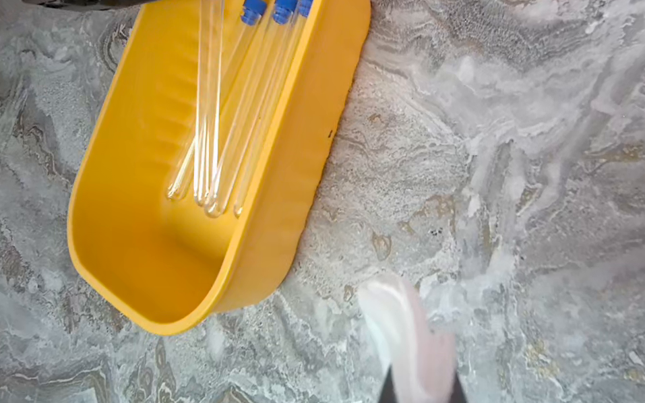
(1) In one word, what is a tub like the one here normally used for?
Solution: Storage
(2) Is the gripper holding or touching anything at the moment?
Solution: There is a blurry pinkish-white shape by the dark tips at the bottom, but it is unclear whether it is being held.
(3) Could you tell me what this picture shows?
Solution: A yellow tub holding several clear tubes with blue caps sits on a grey marble-patterned surface, with a blurry pale shape near the bottom edge.
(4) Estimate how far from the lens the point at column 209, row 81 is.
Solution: Roughly 0.379 m.
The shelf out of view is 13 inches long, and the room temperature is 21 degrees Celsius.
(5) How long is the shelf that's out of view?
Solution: The shelf is 13 inches long.
